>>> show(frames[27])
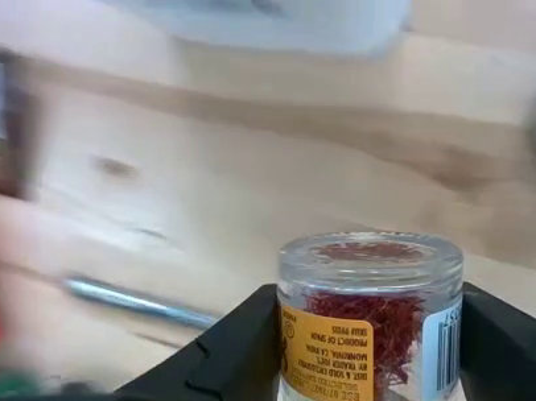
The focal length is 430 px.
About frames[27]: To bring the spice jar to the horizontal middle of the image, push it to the left.
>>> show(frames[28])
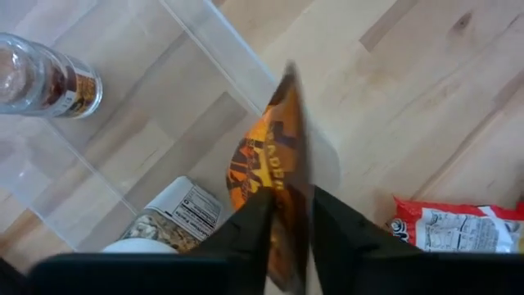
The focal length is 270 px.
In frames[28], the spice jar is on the left.
